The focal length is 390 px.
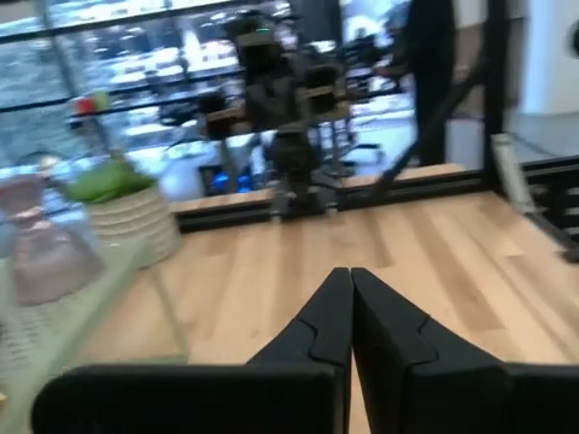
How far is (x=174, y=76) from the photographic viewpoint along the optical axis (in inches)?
173.69

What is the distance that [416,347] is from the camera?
62 mm

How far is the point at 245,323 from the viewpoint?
0.496 metres

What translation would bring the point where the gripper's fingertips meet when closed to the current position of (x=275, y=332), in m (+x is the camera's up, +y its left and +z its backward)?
(-0.118, 0.034, -0.362)

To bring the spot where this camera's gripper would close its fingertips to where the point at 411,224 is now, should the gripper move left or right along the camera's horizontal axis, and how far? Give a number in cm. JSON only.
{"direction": "right", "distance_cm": 19.3}

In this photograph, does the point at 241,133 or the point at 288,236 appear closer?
the point at 241,133

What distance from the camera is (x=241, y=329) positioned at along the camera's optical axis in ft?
1.597

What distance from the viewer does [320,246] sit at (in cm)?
64.5

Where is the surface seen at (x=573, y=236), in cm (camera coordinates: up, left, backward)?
(-4.0, -57.1, -74.2)

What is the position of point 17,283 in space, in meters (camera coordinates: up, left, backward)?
(-0.053, 0.214, -0.321)

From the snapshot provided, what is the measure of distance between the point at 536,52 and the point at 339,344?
15.171 ft

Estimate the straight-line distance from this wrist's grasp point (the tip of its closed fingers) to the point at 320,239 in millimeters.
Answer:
561

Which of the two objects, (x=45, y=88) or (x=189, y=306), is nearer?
(x=189, y=306)

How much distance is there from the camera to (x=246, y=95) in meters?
0.493

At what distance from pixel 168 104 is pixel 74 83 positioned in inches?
40.93

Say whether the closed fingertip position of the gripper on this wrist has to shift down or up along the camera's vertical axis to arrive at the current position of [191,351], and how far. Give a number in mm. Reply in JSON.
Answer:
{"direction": "down", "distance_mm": 139}

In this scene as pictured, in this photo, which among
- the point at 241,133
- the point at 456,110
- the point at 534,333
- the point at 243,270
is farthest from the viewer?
the point at 456,110

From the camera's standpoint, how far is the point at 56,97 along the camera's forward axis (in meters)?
4.532

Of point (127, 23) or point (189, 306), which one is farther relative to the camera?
point (127, 23)

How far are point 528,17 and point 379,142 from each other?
1.920 metres

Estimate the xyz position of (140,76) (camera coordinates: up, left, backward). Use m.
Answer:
(1.551, 1.638, -4.430)

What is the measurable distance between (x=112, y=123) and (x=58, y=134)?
64.7cm

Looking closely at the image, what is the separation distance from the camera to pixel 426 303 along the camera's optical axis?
18.35 inches

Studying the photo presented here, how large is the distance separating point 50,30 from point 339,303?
17.378 feet

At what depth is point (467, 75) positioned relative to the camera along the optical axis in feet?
2.139

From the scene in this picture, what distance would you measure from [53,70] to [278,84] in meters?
4.895

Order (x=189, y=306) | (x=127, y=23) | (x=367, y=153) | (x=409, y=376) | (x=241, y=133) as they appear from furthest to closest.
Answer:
(x=127, y=23), (x=367, y=153), (x=189, y=306), (x=241, y=133), (x=409, y=376)
